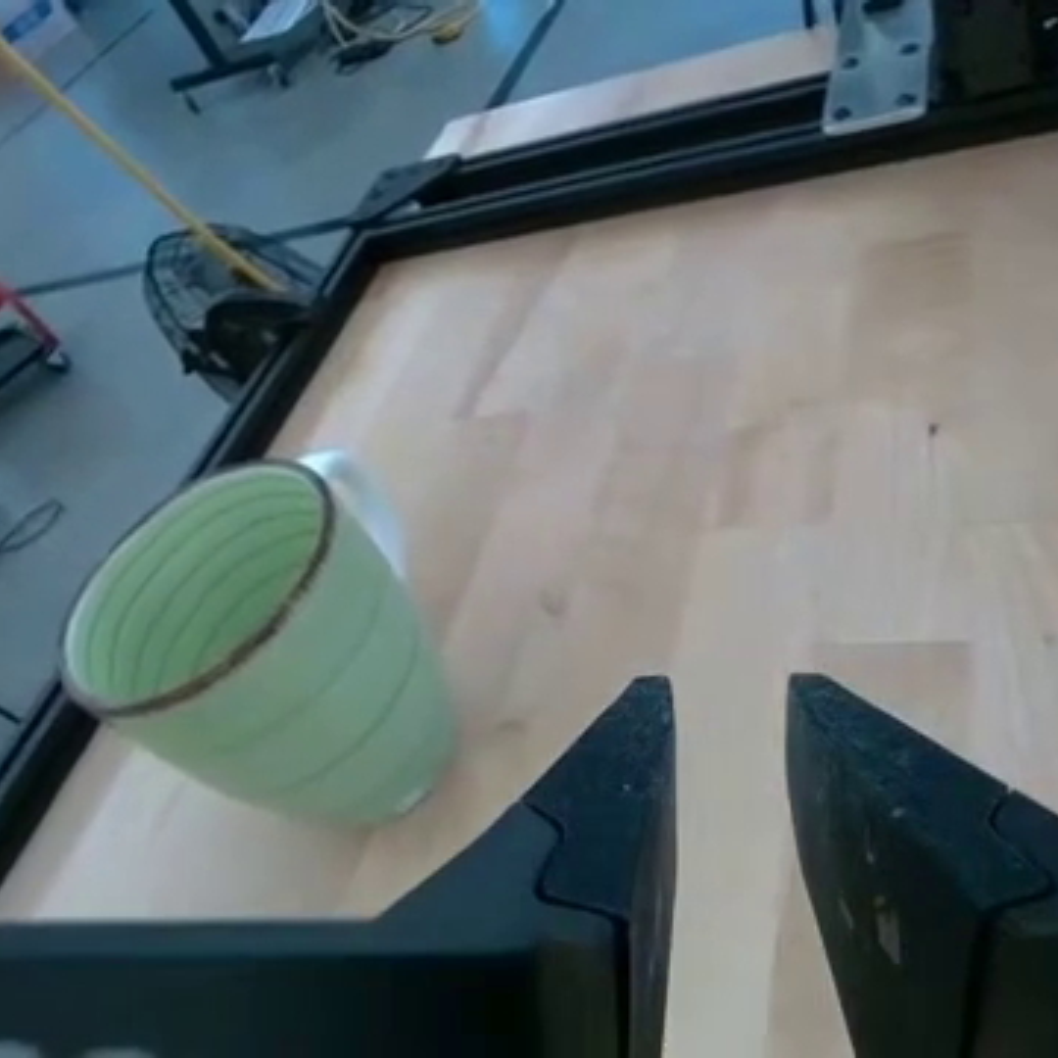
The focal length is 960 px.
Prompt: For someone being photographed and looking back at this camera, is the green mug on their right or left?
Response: right

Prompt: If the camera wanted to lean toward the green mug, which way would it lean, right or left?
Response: left

